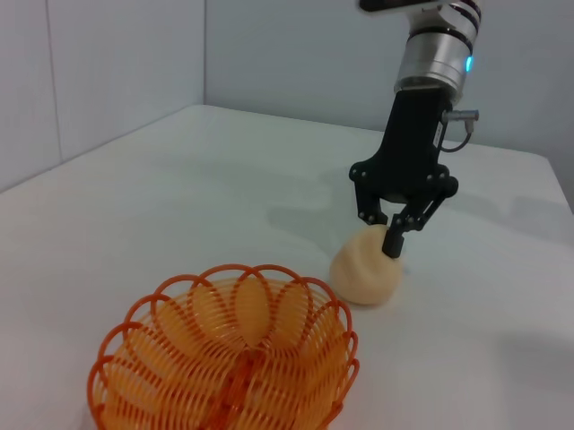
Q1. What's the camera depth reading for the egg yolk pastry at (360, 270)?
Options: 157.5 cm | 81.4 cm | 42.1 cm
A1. 42.1 cm

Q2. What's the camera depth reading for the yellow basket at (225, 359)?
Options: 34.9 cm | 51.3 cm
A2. 34.9 cm

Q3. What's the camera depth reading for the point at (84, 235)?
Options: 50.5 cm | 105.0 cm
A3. 50.5 cm

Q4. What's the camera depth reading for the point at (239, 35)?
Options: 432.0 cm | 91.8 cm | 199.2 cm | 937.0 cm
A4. 91.8 cm

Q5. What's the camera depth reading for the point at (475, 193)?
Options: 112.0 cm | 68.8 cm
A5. 68.8 cm

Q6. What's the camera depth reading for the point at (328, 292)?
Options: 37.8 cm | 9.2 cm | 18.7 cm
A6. 37.8 cm

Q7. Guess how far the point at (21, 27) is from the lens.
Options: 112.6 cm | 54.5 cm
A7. 54.5 cm

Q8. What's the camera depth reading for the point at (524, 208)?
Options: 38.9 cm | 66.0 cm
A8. 66.0 cm

